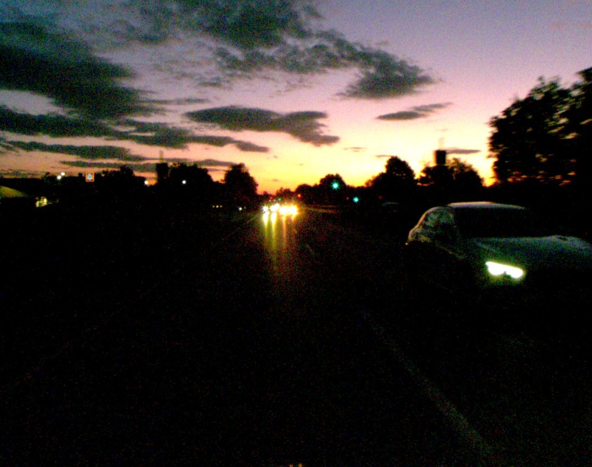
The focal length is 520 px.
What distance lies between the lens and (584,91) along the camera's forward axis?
3291 centimetres

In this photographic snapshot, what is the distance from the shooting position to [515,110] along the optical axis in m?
40.1

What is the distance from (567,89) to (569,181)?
6.82 metres

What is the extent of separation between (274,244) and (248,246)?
1.31 meters

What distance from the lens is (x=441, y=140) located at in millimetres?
20770

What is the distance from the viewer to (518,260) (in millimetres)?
7768

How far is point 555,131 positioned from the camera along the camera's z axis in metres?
39.8

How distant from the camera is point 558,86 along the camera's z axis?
3932cm

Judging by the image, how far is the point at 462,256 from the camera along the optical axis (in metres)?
8.01

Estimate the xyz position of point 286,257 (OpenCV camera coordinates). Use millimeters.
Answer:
(-321, 731, 15619)

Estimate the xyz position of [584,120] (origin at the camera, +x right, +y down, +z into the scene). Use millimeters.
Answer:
(18465, -7266, 33814)

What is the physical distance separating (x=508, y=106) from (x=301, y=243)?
94.7 ft

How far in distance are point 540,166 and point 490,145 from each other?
5271 millimetres

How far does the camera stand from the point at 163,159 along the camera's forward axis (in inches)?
806

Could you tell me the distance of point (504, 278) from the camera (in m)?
7.72

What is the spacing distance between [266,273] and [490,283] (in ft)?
18.7

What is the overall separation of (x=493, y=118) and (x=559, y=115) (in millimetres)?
5434

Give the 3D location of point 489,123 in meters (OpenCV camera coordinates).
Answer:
(16.12, -9.28, 43.74)
